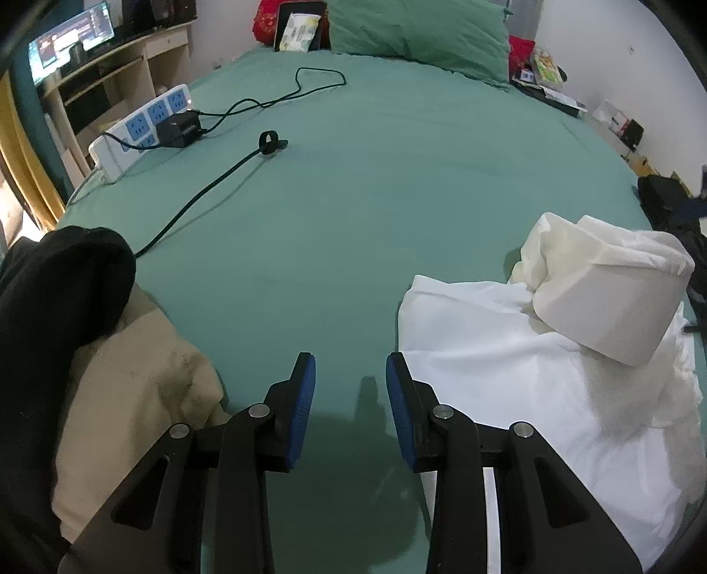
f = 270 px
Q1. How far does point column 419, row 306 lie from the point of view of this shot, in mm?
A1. The depth is 163 millimetres.

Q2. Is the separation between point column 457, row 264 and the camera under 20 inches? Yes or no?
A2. yes

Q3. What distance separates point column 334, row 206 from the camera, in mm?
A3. That's 220 millimetres.

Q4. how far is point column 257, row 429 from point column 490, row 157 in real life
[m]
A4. Around 0.38 metres, point to point.

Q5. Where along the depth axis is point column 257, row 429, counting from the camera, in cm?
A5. I'd estimate 7 centimetres.

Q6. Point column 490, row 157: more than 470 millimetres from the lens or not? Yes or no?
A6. no

